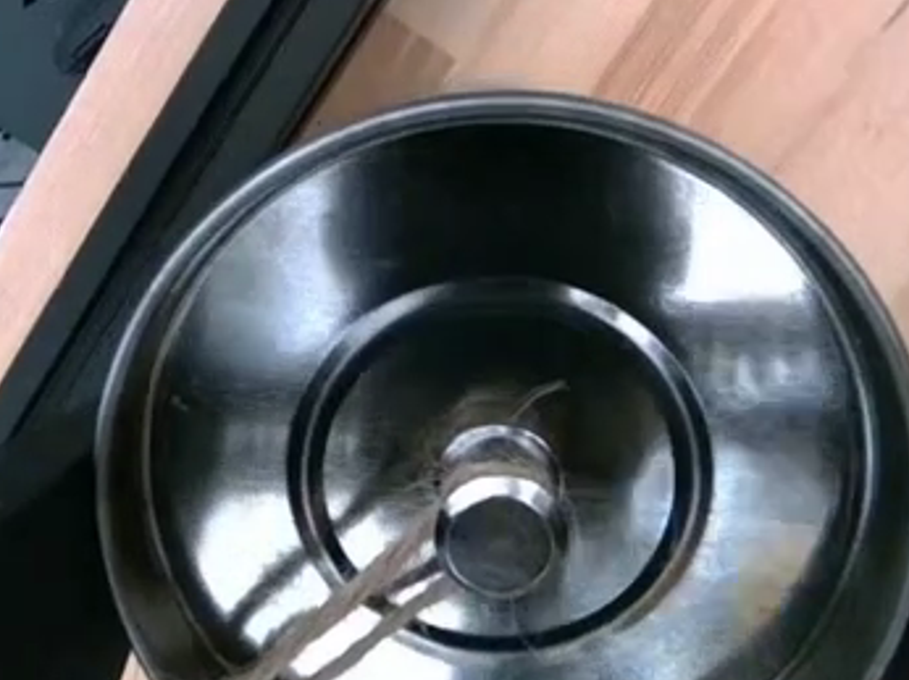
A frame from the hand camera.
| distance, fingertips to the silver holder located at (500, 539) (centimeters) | 3.3 |
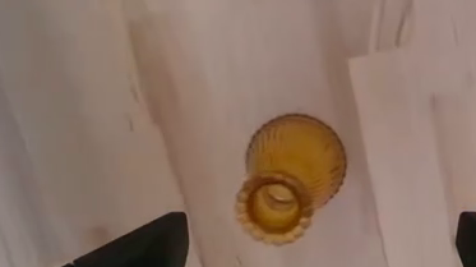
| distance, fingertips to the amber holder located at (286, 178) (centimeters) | 9.4 |
